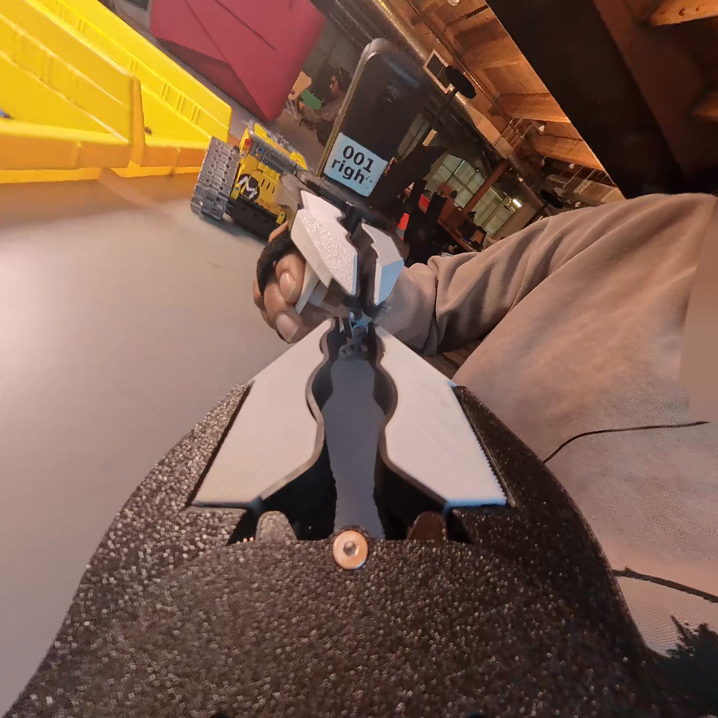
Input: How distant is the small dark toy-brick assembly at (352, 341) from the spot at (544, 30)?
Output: 4537 mm
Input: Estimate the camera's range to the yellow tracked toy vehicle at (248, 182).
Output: 396 mm
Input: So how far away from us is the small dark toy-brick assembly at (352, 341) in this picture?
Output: 134 mm
